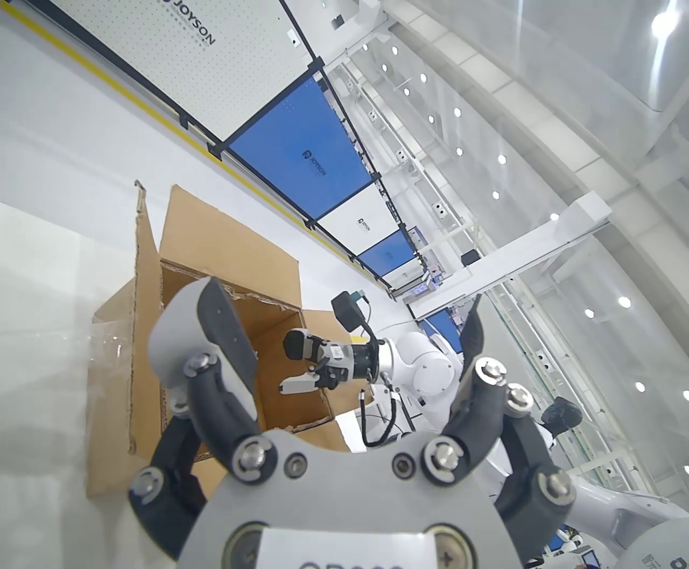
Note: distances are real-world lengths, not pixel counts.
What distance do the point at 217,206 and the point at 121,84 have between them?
921 mm

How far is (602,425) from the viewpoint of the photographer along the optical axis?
6597 millimetres

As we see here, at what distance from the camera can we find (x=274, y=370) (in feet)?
1.784

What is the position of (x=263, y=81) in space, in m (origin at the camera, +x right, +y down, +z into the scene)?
(-0.663, -1.543, 1.875)

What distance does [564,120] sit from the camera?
247.75 inches

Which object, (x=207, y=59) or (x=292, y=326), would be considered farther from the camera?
(x=207, y=59)

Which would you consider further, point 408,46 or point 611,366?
point 408,46

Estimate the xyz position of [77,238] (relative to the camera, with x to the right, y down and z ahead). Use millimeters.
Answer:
(-428, -71, 375)

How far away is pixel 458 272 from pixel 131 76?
7.333 meters

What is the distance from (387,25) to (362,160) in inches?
356.19

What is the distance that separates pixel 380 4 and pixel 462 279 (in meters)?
8.640

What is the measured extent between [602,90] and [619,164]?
177.9cm

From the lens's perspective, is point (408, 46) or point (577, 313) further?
point (408, 46)

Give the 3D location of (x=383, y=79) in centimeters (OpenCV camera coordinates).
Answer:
(116.0, -731.7, 888.6)

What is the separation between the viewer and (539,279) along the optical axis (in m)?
7.881

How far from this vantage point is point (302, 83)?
2003 mm

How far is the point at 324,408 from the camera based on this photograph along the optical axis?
470 mm

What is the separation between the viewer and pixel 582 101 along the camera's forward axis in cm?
576.0

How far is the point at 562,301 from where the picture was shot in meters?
7.551

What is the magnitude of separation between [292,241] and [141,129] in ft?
4.967

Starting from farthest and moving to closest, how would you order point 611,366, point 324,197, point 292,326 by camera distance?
point 611,366
point 324,197
point 292,326

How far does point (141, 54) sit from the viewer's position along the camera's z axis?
1450 millimetres

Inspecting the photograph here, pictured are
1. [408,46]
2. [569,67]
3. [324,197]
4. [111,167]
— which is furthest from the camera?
[408,46]
